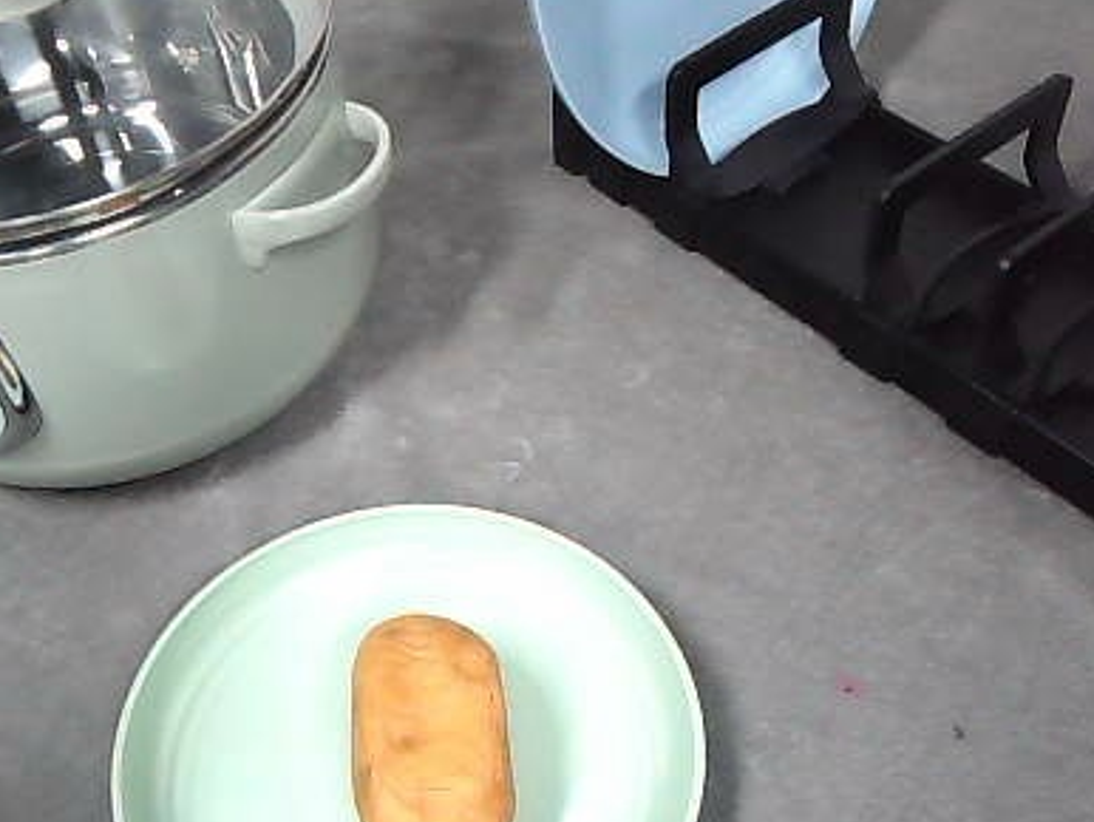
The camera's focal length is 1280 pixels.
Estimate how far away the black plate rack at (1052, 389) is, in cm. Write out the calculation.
Physical span ≈ 13.0 cm
Edge pixels: (888, 377), (1065, 117)
Apparent span = √((1065 - 888)² + (377 - 117)²) = 315 px
Distance from the camera = focal length × physical span / apparent span = 1280 × 13.0 / 315 = 52.8 cm
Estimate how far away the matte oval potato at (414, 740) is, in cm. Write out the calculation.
Physical span ≈ 4.8 cm
Edge pixels: (353, 746), (505, 732)
Apparent span = √((505 - 353)² + (746 - 732)²) = 153 px
Distance from the camera = focal length × physical span / apparent span = 1280 × 4.8 / 153 = 40.2 cm
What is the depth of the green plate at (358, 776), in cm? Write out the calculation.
Physical span ≈ 19.6 cm
Edge pixels: (116, 804), (702, 738)
Apparent span = √((702 - 116)² + (804 - 738)²) = 590 px
Distance from the camera = focal length × physical span / apparent span = 1280 × 19.6 / 590 = 42.5 cm
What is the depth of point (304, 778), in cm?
44.8
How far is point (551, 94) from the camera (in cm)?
66.7
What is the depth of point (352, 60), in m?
0.706
